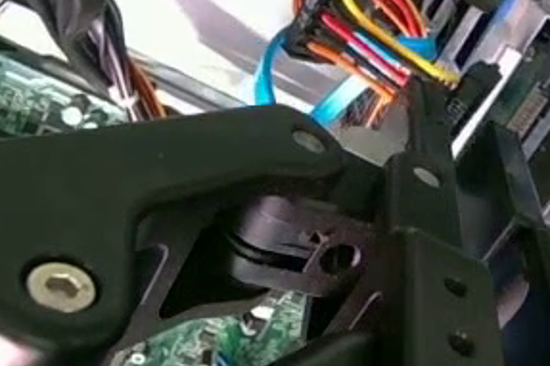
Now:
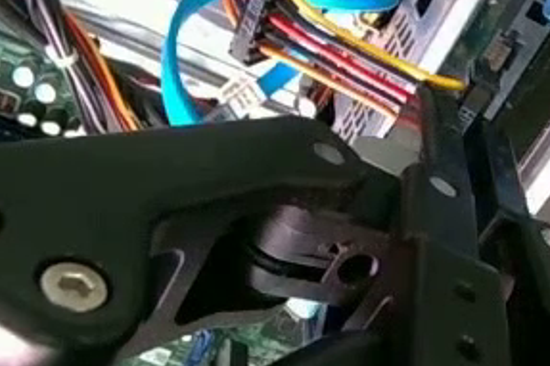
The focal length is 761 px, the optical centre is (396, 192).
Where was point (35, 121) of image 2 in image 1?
hidden
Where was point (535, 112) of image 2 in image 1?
out of view
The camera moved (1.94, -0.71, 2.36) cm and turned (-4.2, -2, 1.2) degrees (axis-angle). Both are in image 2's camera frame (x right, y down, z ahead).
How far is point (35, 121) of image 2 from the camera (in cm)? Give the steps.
Same point in image 1: hidden, so can't triangulate
Estimated depth ~ 30.0 cm
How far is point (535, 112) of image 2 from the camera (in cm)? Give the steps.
Same point in image 1: out of view, so can't triangulate
Estimated depth ~ 17.6 cm
